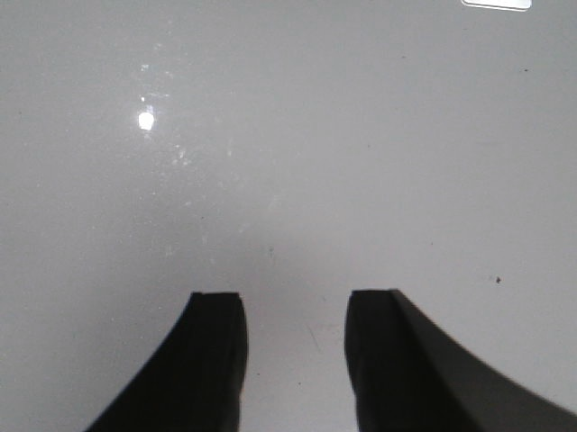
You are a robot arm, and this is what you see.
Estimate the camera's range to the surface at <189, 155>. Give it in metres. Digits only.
0.311
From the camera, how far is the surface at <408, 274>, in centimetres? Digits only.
29.2
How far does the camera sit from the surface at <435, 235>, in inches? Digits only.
11.9
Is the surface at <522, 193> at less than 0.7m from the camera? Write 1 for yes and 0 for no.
1
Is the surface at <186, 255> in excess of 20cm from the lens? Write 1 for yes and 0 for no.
1
